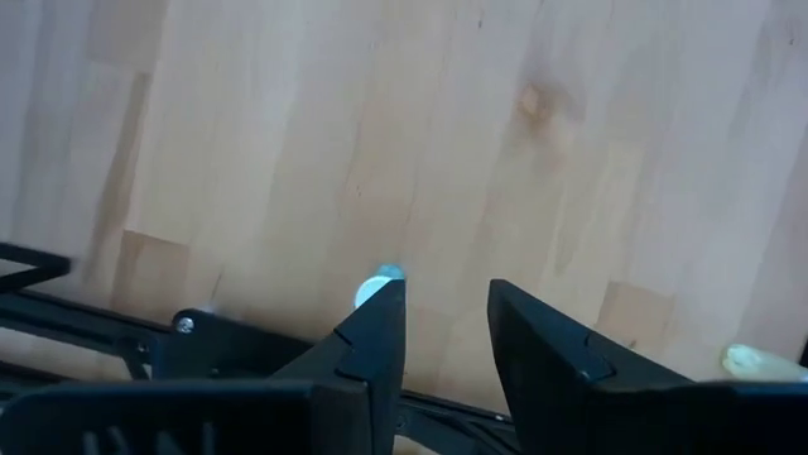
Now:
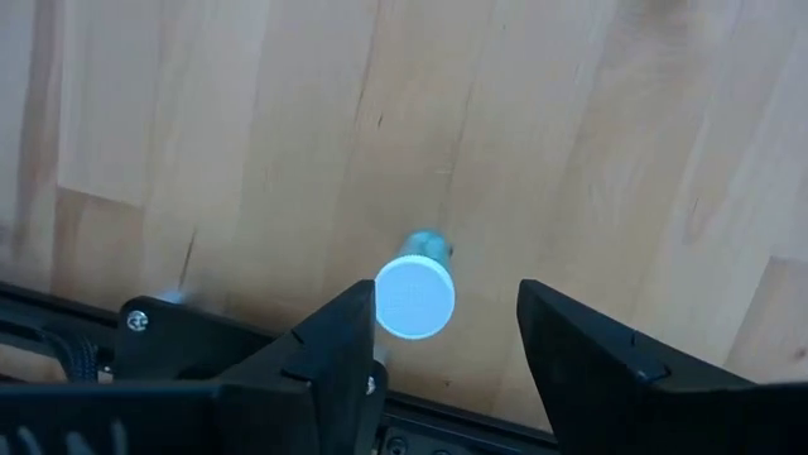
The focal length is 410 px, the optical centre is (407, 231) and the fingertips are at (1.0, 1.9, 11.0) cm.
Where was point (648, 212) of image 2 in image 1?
[532, 252]
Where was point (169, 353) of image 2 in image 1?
[206, 351]
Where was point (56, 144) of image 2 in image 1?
[128, 200]
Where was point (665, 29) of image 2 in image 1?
[537, 141]
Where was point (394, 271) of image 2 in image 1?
[370, 285]
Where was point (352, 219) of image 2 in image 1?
[339, 253]
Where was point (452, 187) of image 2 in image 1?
[406, 235]
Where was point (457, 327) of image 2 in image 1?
[409, 330]
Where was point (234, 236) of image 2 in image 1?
[253, 265]
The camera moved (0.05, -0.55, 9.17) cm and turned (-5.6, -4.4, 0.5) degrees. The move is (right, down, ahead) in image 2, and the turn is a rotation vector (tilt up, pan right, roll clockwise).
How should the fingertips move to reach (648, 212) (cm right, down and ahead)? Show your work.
In image 1: (532, 252)
Lens distortion: small
With the camera's turn undone = (532, 252) rotated by (5.6, 4.4, -0.5) degrees = (567, 211)
Disparity in x = 567 - 648 = -81 px
Pixels from centre = 567 - 407 = 160 px
Depth = (focal length * move right - pixels from centre * move ahead) / disparity = (410 * 0.05 - 160 * 9.17) / (-81) = (20.5 - 1467.2) / (-81) = -1446.7 / (-81) = 17.9 cm
Right of the camera = (x - centre x) * depth / focal length = (648 - 407) * 17.9 / 410 = 10.5 cm
Down from the camera = (y - centre y) * depth / focal length = (212 - 231) * 17.9 / 410 = -0.8 cm
Offset = (right, down, depth) - fingertips = (10.5, -0.8, 17.9) - (1.0, 1.9, 11.0) = (9.5, -2.7, 6.9) cm
Between the fingers? no
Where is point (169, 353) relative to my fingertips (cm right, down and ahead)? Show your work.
In image 1: (206, 351)
Lens distortion: small
With the camera's turn undone = (206, 351) rotated by (5.6, 4.4, -0.5) degrees = (249, 307)
Disparity in x = 249 - 169 = 80 px
Pixels from centre = 249 - 407 = -158 px
Depth = (focal length * move right - pixels from centre * move ahead) / disparity = (410 * 0.05 - (-158) * 9.17) / 80 = (20.5 - (-1448.86)) / 80 = 1469.36 / 80 = 18.4 cm
Right of the camera = (x - centre x) * depth / focal length = (169 - 407) * 18.4 / 410 = -10.7 cm
Down from the camera = (y - centre y) * depth / focal length = (353 - 231) * 18.4 / 410 = 5.5 cm
Offset = (right, down, depth) - fingertips = (-10.7, 5.5, 18.4) - (1.0, 1.9, 11.0) = (-11.7, 3.6, 7.4) cm
Between the fingers? no
